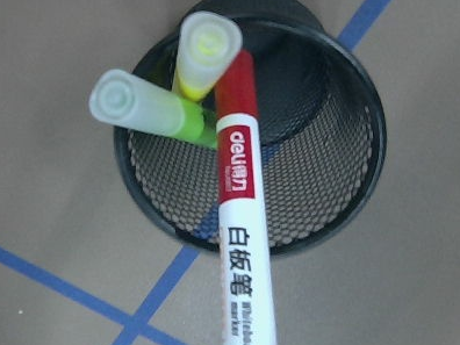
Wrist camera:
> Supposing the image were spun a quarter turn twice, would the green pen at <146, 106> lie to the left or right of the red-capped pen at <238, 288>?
right
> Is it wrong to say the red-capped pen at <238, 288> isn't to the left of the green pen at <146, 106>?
no
